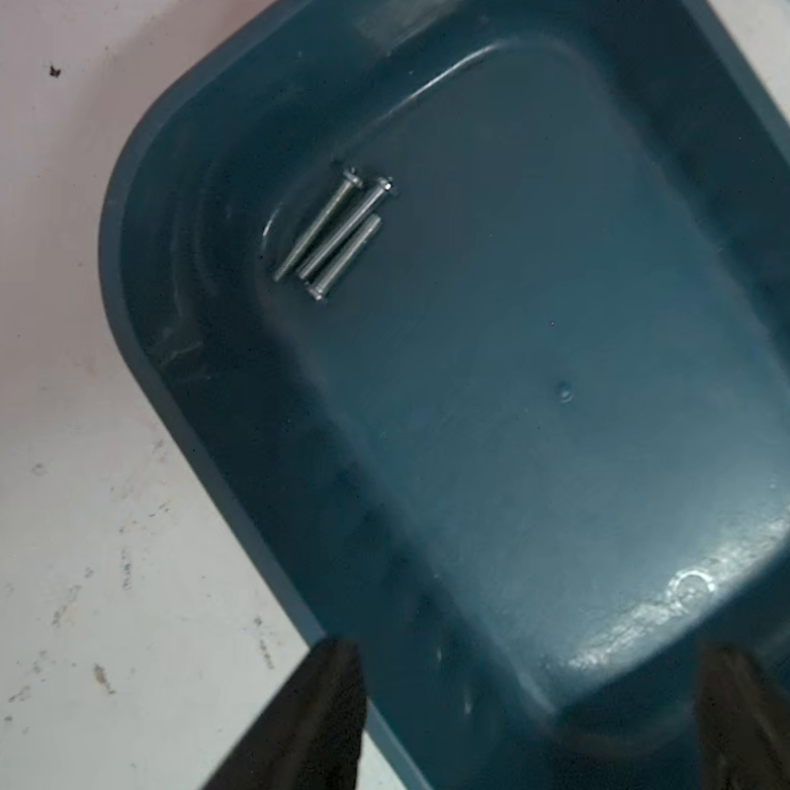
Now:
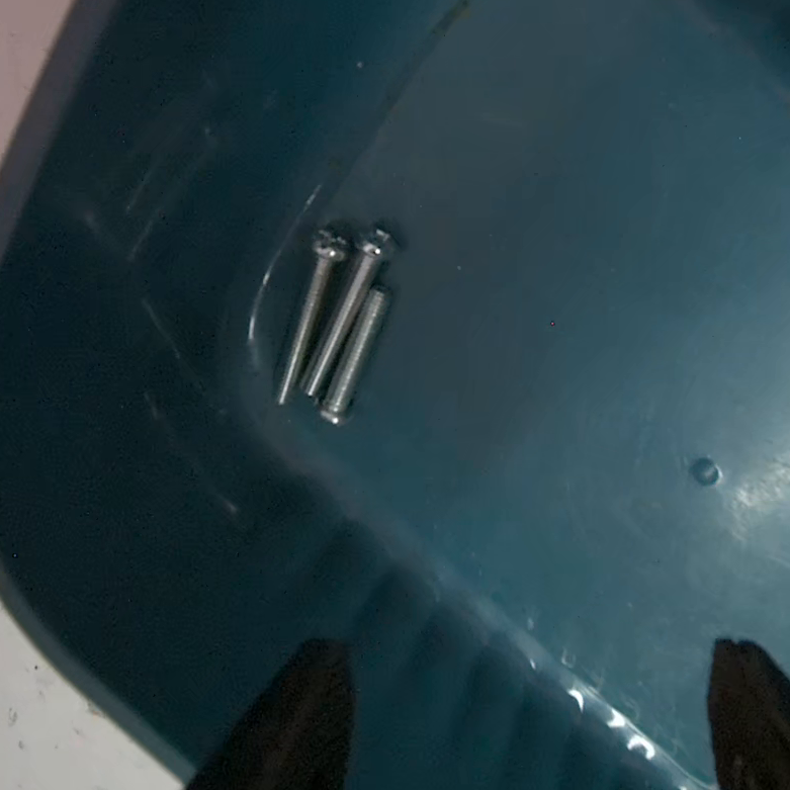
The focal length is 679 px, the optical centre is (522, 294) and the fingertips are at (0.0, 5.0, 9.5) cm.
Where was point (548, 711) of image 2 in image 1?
[416, 565]
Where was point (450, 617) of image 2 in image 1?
[360, 473]
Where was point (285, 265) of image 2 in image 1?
[316, 181]
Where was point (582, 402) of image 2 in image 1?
[492, 327]
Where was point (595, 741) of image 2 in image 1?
[443, 595]
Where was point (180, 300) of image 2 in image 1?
[234, 186]
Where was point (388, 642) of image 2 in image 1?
[310, 468]
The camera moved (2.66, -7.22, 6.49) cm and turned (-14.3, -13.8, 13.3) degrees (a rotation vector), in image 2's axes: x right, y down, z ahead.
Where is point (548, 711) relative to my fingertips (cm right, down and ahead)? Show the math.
In image 1: (416, 565)
Lens distortion: small
With the camera's turn undone = (416, 565) rotated by (14.3, 13.8, -13.3) degrees = (624, 381)
Parallax in y = 381 - 711 = -330 px
Pixels from centre = 381 - 294 = 87 px
Depth = (focal length * move down - pixels from centre * move ahead) / parallax = (679 * (-7.22) - 87 * 6.49) / (-330) = (-4902.38 - 564.63) / (-330) = -5467.01 / (-330) = 16.6 cm
Right of the camera ≈ 0.6 cm
Down from the camera ≈ 9.6 cm
From the fingertips = (right, down, depth) - fingertips = (0.6, 9.6, 16.6) - (0.0, 5.0, 9.5) = (0.6, 4.6, 7.1) cm
Between the fingers? no
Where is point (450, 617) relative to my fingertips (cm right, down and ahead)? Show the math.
In image 1: (360, 473)
Lens distortion: small
With the camera's turn undone = (360, 473) rotated by (14.3, 13.8, -13.3) degrees = (552, 310)
Parallax in y = 310 - 617 = -307 px
Pixels from centre = 310 - 294 = 16 px
Depth = (focal length * move down - pixels from centre * move ahead) / parallax = (679 * (-7.22) - 16 * 6.49) / (-307) = (-4902.38 - 103.84) / (-307) = -5006.22 / (-307) = 16.3 cm
Right of the camera ≈ -1.7 cm
Down from the camera ≈ 7.3 cm
From the fingertips = (right, down, depth) - fingertips = (-1.7, 7.3, 16.3) - (0.0, 5.0, 9.5) = (-1.7, 2.3, 6.8) cm
Between the fingers? no
